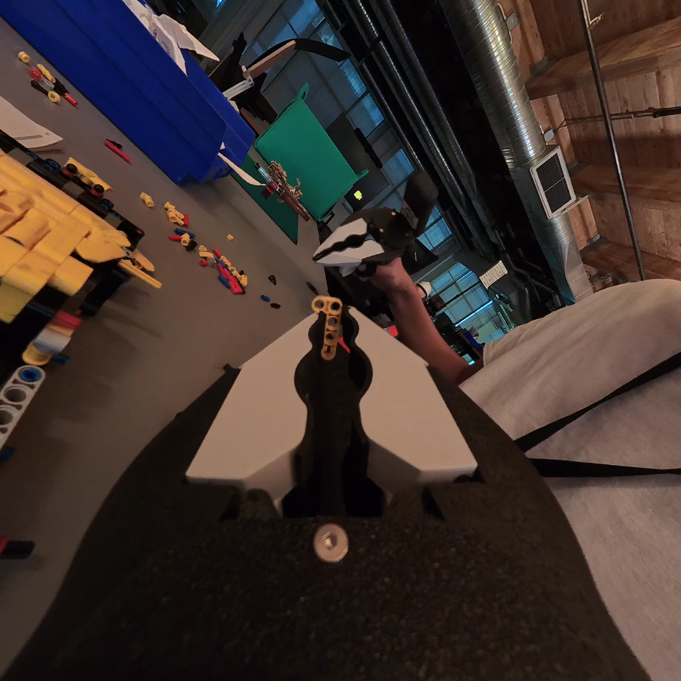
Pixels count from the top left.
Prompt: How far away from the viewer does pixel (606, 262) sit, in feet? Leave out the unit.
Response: 13.2

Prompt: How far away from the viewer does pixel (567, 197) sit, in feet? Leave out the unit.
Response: 11.0

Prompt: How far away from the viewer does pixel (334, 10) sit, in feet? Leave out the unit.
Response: 15.8

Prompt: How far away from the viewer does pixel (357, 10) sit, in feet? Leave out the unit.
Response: 14.3

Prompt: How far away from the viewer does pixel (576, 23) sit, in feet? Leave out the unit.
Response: 8.9

